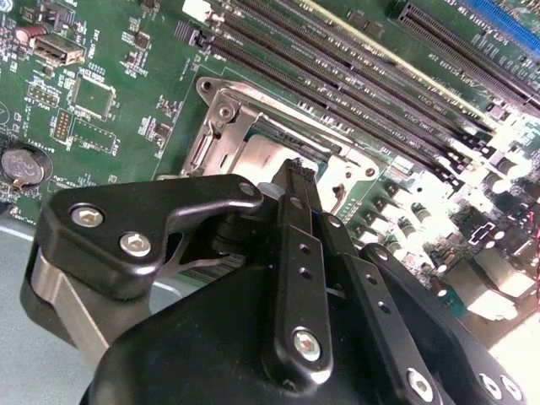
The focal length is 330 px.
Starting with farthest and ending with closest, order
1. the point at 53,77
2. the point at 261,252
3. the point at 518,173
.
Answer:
1. the point at 518,173
2. the point at 53,77
3. the point at 261,252

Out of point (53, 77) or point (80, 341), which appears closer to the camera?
point (80, 341)

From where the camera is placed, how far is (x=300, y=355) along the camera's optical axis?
61 mm

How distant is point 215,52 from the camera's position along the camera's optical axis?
0.473 ft

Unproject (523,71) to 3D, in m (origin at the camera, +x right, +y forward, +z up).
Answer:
(0.120, 0.155, 0.061)

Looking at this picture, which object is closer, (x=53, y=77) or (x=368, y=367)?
(x=368, y=367)

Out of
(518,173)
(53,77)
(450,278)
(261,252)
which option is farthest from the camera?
(450,278)

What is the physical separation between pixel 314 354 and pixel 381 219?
136 millimetres

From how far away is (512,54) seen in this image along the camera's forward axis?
15.1 centimetres

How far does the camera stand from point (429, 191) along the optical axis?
0.612 ft

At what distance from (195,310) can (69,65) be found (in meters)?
0.14

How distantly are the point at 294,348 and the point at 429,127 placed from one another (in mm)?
144

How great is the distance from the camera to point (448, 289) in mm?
211

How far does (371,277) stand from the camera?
95 millimetres

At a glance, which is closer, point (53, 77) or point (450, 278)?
point (53, 77)

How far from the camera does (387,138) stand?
167mm

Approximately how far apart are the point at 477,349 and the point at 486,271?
0.435 feet

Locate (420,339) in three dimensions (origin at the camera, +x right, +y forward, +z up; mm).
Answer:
(44, 96, -40)

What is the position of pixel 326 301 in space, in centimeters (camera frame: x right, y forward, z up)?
(1.3, 7.8, -2.4)

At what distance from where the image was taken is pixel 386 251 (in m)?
0.12

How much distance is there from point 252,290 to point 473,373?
0.06 meters

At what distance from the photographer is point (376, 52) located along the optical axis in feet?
0.48

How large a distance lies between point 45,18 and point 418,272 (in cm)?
23.8
